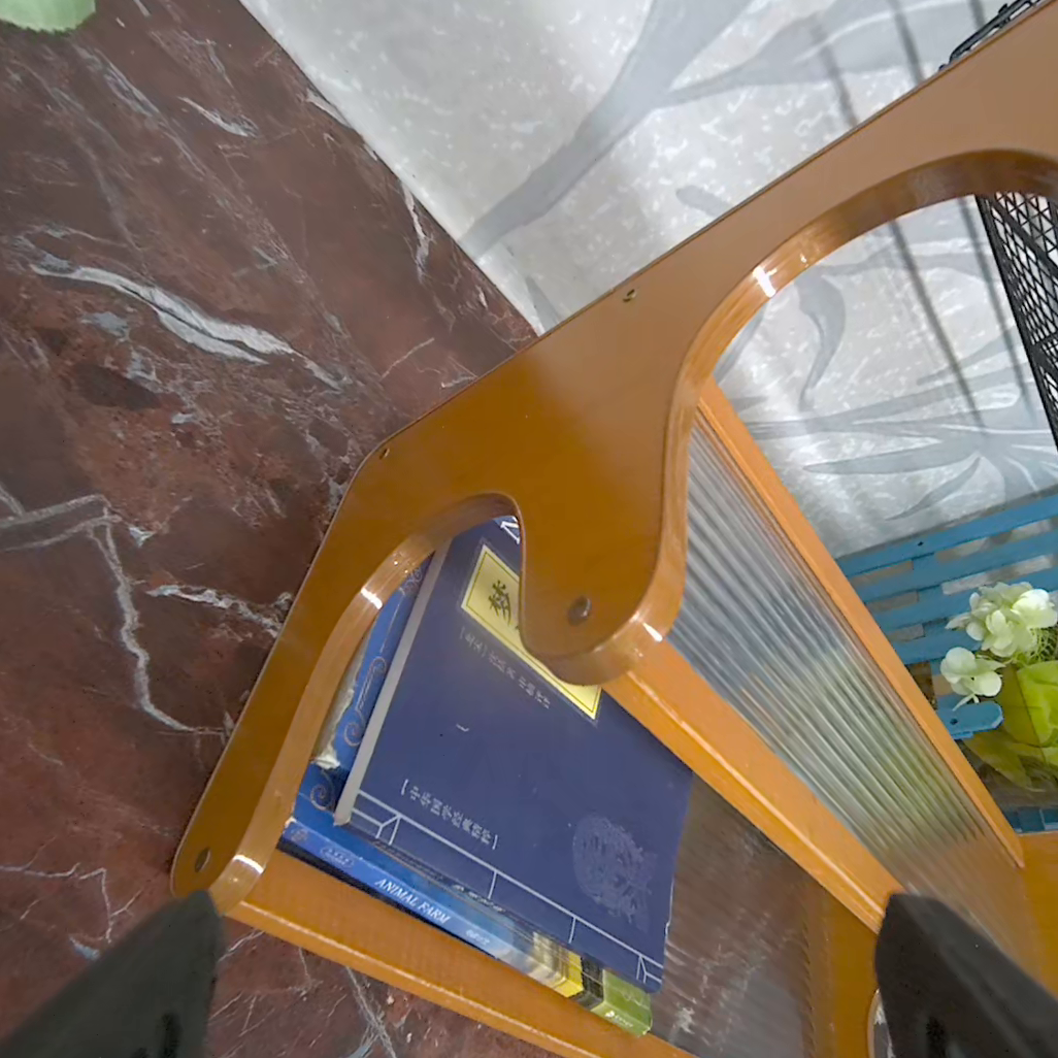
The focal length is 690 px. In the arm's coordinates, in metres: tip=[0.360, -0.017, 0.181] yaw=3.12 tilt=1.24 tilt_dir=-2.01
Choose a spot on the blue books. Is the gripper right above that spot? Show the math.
Blue books: pixel (502, 772)
Spot straight below the gripper: (65, 976)
Error right in the picture: about 0.117 m
Error up in the picture: about 0.068 m
Picture right, in the arm's axes = (cos(yaw), sin(yaw)) = (cos(3.12), sin(3.12)) = (-1.000, 0.022)
Picture up, in the arm's axes = (-sin(yaw), cos(yaw)) = (-0.022, -1.000)
Move = error right * picture right + error up * picture up = 0.117 * (-1.000, 0.022) + 0.068 * (-0.022, -1.000) = (-0.118, -0.065) m
Target = tip + move = (0.360, -0.017) + (-0.118, -0.065) = (0.242, -0.082) m
Length of the move = sqrt((-0.118)^2 + (-0.065)^2) = 0.135 m
Lined up (within 0.02 m)? 0.135 >= 0.02, so no
